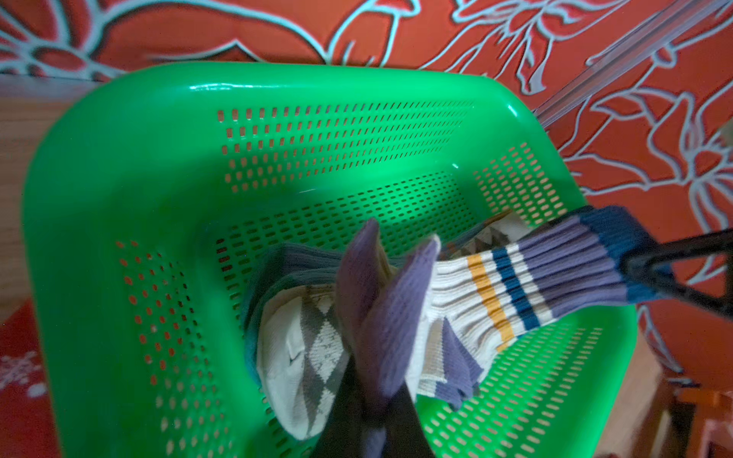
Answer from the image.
From where the camera stands, is the brown-beige argyle sock at (313, 357) or the blue ribbed sock at (289, 266) closer? Reply in plain English.
Between the brown-beige argyle sock at (313, 357) and the blue ribbed sock at (289, 266), the one that comes first in depth is the brown-beige argyle sock.
Camera distance of pixel (67, 380)? (Unit: centimeters) Reply in plain English.
The distance between the lens and pixel (67, 380) is 8.3 cm.
How far back from the lens is pixel (477, 103)? (Unit: centimeters) Reply in plain English.
The estimated depth of pixel (477, 103) from the camera is 26.6 cm.
In this picture, how far from the camera is pixel (451, 19)? (Unit: centimeters) Reply in plain English.
From where the picture was taken, pixel (451, 19) is about 27.3 cm away.
What depth would a depth sensor at the camera report for pixel (367, 131)? (Unit: centimeters) Reply in plain English.
In camera coordinates, pixel (367, 131) has a depth of 21.8 cm.
What's the distance to pixel (104, 246) from the camera position? (Unit: centimeters) Reply in plain English.
The distance between the lens and pixel (104, 246) is 10.9 cm.
